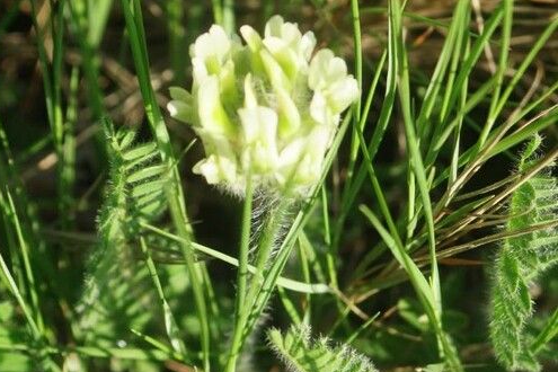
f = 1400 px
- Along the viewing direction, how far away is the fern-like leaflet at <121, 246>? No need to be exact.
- 12 inches
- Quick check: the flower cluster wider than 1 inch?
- Yes
